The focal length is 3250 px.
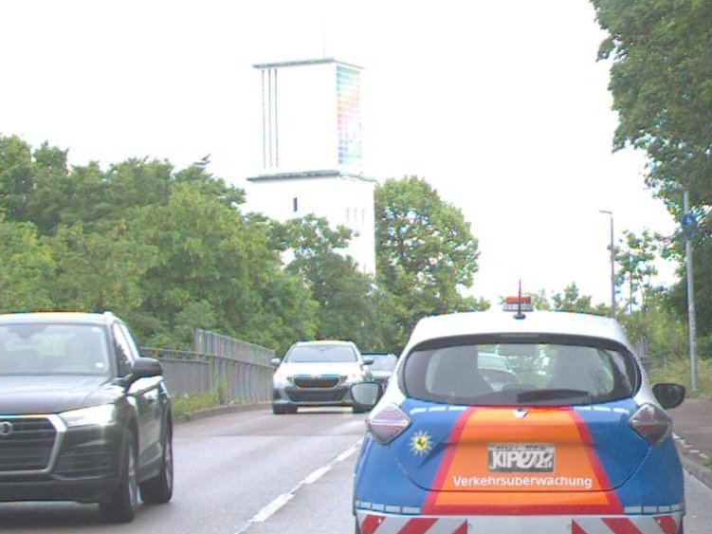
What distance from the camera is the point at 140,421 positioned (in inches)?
998

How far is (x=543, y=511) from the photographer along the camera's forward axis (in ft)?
51.1

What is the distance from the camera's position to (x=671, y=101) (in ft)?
199

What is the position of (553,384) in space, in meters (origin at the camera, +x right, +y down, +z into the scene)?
(0.95, 0.56, 15.63)

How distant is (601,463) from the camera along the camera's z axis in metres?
15.7

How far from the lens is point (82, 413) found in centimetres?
2514

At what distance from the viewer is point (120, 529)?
77.9ft

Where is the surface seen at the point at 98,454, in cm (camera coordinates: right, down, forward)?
(-198, 143, 2510)

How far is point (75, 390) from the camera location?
25428 mm

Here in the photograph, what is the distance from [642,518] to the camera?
15.6 m

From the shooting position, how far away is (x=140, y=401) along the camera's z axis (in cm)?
2539
